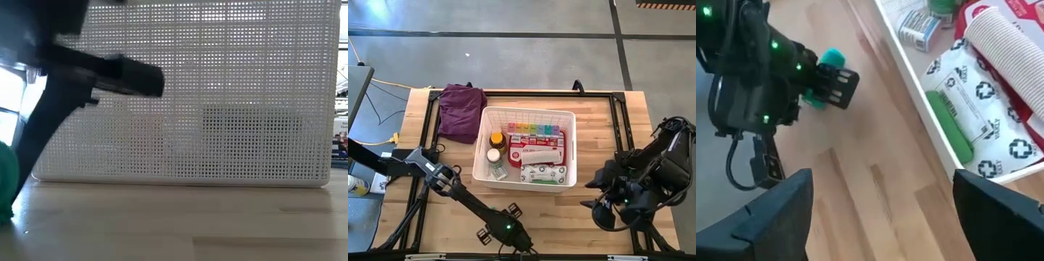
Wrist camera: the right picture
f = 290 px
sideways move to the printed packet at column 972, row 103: 12.7 centimetres to the right
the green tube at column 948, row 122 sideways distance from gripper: 10.1 centimetres to the right
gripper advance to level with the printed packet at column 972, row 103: 25.1 centimetres
